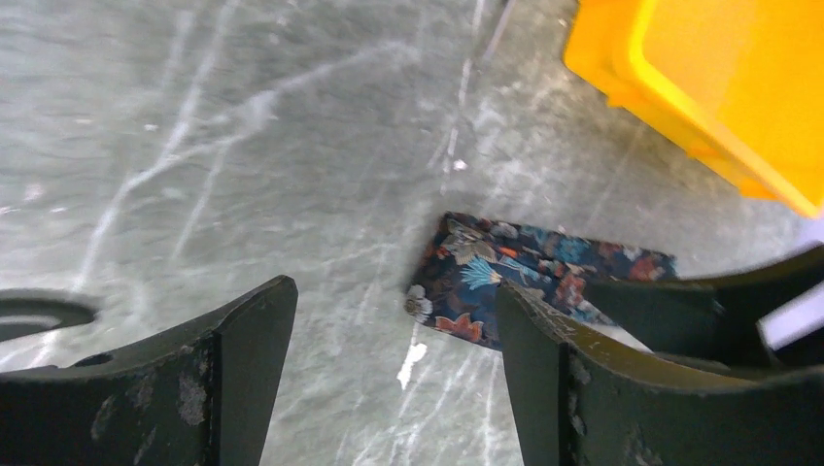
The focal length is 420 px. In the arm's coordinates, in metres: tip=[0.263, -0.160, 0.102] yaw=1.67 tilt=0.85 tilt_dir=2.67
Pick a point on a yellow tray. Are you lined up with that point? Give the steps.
Yellow tray: pixel (707, 65)
Going straight down, the gripper lands at: (312, 238)
Error right in the picture ≈ 0.362 m
Error up in the picture ≈ 0.124 m
Picture right, in the arm's axes = (cos(yaw), sin(yaw)) = (cos(1.67), sin(1.67)) = (-0.099, 0.995)
Picture up, in the arm's axes = (-sin(yaw), cos(yaw)) = (-0.995, -0.099)
Move = error right × picture right + error up × picture up = 0.362 × (-0.099, 0.995) + 0.124 × (-0.995, -0.099) = (-0.159, 0.348) m
New position = tip + move = (0.263, -0.160) + (-0.159, 0.348) = (0.104, 0.188) m
Length of the move = √((-0.159)² + 0.348²) = 0.383 m
Lined up (within 0.02 m)? 0.383 ≥ 0.02, so no
